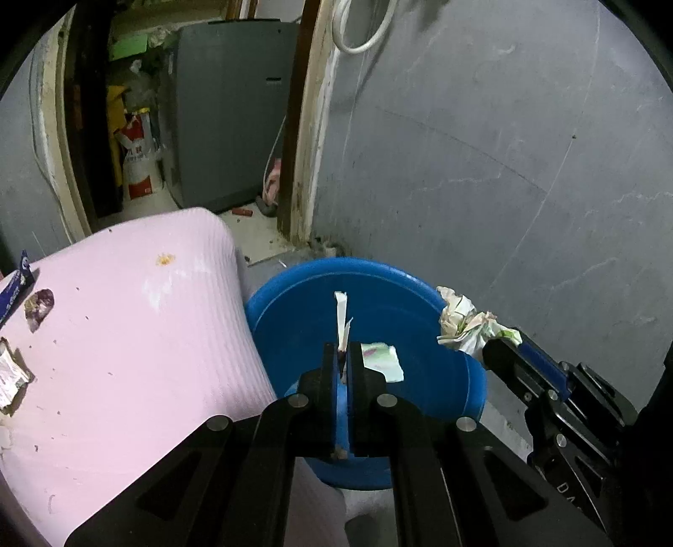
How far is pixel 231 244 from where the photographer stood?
0.721 ft

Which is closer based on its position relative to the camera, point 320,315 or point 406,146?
point 320,315

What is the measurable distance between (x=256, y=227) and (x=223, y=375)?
0.994 m

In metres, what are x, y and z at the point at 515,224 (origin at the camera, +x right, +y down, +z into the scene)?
(0.376, -0.125, 0.441)

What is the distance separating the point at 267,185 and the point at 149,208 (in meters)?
0.655

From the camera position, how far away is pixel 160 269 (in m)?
0.150

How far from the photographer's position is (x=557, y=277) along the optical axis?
1.297 ft

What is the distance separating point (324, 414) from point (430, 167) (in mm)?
627

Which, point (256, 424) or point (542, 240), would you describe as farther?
point (542, 240)

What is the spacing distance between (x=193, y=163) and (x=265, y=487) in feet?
3.417

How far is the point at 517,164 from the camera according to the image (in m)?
0.388

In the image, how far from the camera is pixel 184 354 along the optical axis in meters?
0.116

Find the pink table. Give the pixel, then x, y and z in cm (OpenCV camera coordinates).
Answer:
(125, 336), at (-12.5, 3.2, 11.1)

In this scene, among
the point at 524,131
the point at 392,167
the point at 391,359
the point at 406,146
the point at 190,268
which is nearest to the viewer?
the point at 391,359

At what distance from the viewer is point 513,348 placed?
10.6cm

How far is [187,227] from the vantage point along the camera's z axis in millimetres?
192

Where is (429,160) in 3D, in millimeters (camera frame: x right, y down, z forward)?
(224, -300, 550)

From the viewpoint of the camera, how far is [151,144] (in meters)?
0.971

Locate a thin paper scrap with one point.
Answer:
[342, 319]
